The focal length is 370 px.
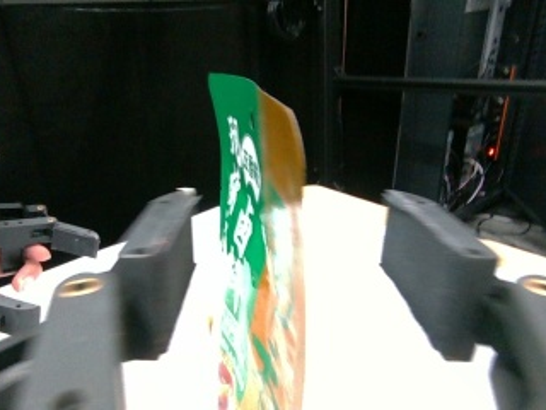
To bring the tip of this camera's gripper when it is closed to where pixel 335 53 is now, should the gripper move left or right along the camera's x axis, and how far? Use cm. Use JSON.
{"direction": "right", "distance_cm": 23.1}

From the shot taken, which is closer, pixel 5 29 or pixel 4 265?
pixel 4 265

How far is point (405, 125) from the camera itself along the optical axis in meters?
1.392

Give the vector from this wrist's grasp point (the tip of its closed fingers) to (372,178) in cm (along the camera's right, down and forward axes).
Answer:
(40.1, -11.4, 141.6)

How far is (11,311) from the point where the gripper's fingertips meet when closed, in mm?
204

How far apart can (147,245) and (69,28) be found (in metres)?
1.179

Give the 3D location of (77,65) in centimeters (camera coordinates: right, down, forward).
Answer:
(-56.2, -40.0, 103.8)

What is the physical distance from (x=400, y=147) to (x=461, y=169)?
547mm

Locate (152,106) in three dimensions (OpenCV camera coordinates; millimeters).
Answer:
(-394, -322, 1198)

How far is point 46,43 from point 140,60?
0.843 ft

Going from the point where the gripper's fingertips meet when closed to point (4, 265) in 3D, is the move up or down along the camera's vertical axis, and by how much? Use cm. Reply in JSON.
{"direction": "down", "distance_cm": 4.4}

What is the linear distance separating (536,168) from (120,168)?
162.9 cm

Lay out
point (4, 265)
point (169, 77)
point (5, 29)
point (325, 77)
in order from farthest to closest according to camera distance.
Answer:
point (325, 77), point (169, 77), point (5, 29), point (4, 265)

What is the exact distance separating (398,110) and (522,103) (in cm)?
72.3

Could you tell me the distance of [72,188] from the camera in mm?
1132

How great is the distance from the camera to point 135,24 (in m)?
1.090

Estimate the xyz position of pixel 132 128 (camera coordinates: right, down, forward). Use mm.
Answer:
(-456, -246, 1182)

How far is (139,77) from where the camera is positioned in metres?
1.144

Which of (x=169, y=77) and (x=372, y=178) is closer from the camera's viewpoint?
(x=169, y=77)

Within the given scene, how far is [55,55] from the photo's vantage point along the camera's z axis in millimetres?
999

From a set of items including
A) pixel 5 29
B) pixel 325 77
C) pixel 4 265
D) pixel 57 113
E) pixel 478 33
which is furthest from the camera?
pixel 478 33

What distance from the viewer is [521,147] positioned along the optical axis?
1.696 metres

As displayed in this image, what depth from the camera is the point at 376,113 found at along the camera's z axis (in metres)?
1.418

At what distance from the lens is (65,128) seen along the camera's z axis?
107.1 centimetres

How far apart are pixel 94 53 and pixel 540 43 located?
1711 millimetres

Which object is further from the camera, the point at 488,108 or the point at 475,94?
the point at 488,108

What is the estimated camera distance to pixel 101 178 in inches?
46.18
